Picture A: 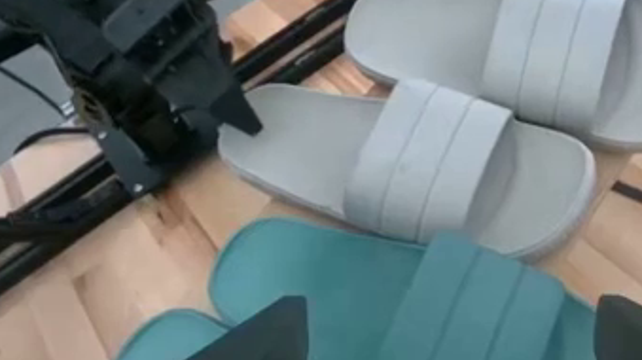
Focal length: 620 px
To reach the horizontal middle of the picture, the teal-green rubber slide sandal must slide left.
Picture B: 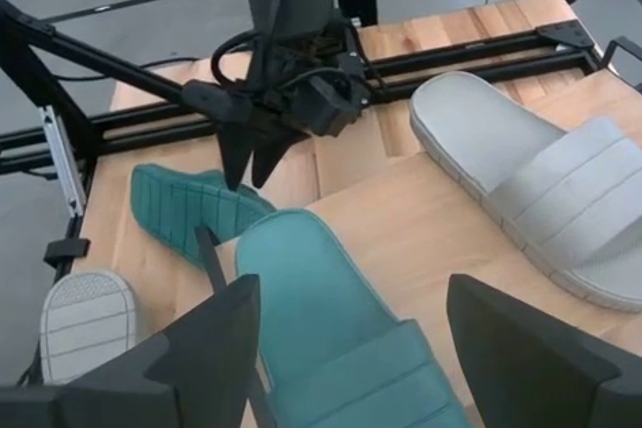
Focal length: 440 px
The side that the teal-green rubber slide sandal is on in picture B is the left.
